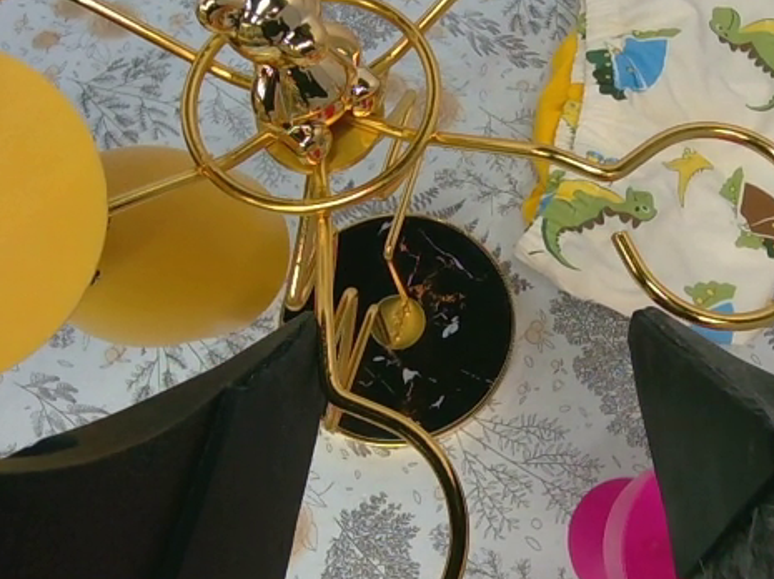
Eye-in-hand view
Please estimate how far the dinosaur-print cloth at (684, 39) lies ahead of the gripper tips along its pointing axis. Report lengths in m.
0.331
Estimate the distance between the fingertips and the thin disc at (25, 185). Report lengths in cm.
10.1
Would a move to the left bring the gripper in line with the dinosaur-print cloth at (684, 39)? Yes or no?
No.
